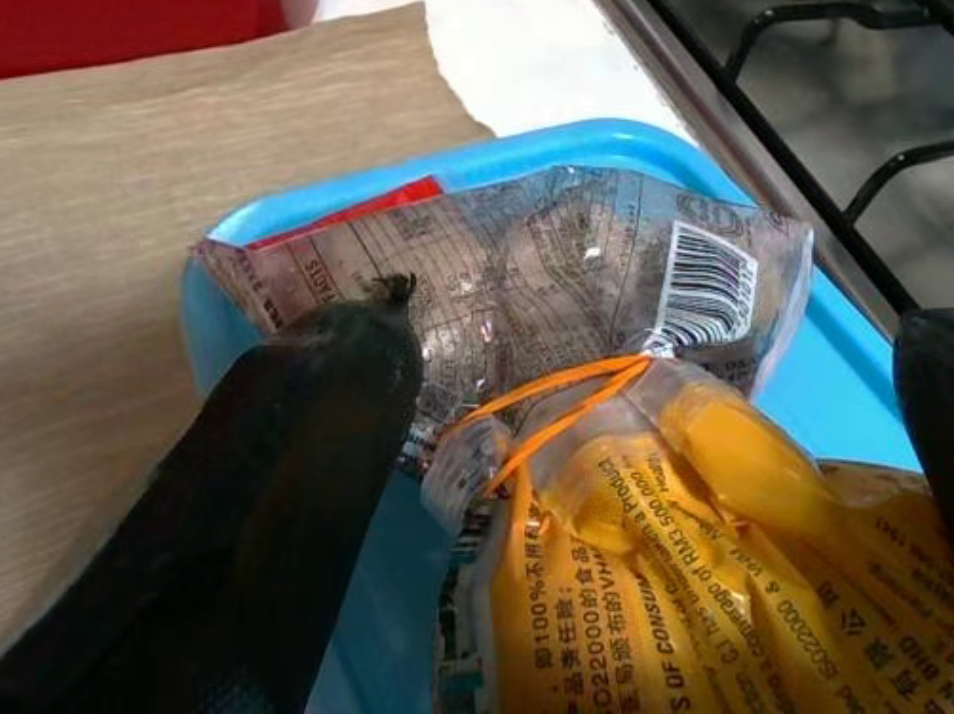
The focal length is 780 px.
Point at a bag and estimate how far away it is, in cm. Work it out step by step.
Pixel: (662, 557)
Edge pixels: (460, 535), (943, 535)
Size in pixels = 943 − 460 = 483 px
True size ≈ 5.5 cm
Depth = focal length × true size ÷ size in pixels = 780 × 5.5 ÷ 483 = 8.9 cm
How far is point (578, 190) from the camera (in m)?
0.142
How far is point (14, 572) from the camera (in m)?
0.169
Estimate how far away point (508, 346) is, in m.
0.121
